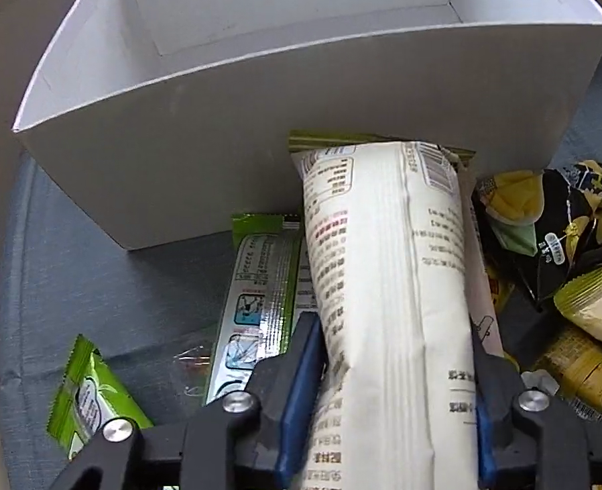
How much larger is the depth of the point at [485, 13] than that of the point at [196, 376]?
Options: 43mm | 25mm
43mm
Which object lies further away from the lens, the point at [202, 366] or the point at [481, 65]?
Options: the point at [202, 366] | the point at [481, 65]
the point at [202, 366]
What is the distance between the camera and the point at [248, 165]?
Options: 199mm | 412mm | 96mm
199mm
Let me know the depth of the point at [485, 229].
Options: 393mm | 779mm | 198mm
198mm
How far does the point at [426, 51] lie from the point of view of this shot?
Options: 80mm | 146mm
146mm
how far between the point at [248, 165] and the point at [485, 13]
Options: 144mm | 223mm | 93mm | 346mm
223mm
The point at [481, 65] to the point at [196, 376], how far?
Options: 29mm | 109mm | 211mm | 56mm
211mm
